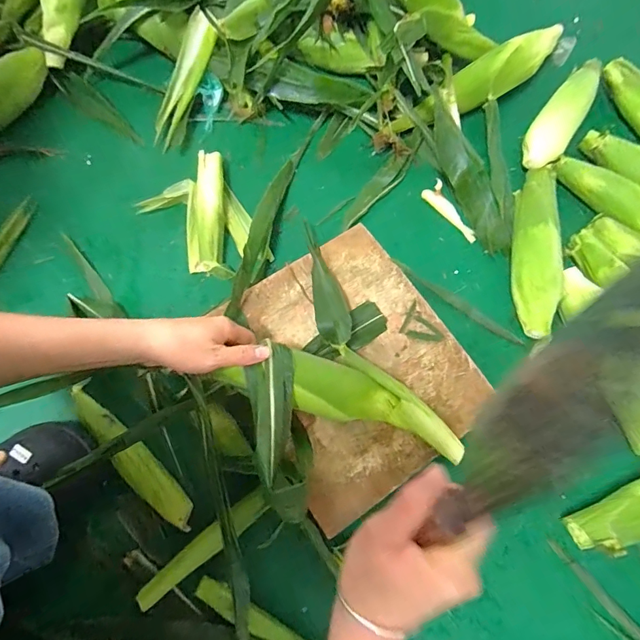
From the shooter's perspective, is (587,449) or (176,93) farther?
(176,93)

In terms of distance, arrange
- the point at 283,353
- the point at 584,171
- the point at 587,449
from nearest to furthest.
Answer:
the point at 283,353 → the point at 587,449 → the point at 584,171

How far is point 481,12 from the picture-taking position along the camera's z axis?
0.78 meters

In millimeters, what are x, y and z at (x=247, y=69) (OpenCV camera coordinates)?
(-98, -335, 563)

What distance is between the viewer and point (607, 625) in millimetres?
449

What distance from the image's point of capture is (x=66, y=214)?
1.882ft

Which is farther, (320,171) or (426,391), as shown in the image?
(320,171)

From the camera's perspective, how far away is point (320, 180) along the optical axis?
599mm

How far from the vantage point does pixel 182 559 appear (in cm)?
44.2

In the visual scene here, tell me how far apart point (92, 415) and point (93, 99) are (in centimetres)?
44.9

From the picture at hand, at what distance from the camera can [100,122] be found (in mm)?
601

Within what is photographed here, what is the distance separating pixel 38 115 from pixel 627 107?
864mm

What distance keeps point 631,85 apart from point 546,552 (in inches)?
25.81

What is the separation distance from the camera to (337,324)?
51.4 centimetres

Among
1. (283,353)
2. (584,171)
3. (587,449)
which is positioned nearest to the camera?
(283,353)

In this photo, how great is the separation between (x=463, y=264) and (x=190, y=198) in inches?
14.93

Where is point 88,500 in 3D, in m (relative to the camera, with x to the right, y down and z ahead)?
(-0.256, 0.200, 0.465)

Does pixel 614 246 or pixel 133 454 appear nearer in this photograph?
pixel 133 454

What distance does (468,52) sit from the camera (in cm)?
61.0

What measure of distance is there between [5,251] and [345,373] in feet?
1.54

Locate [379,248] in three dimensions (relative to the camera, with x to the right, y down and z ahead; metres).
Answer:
(0.079, -0.095, 0.557)

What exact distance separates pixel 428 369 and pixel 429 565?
28.4 cm

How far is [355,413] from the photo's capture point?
18.33 inches
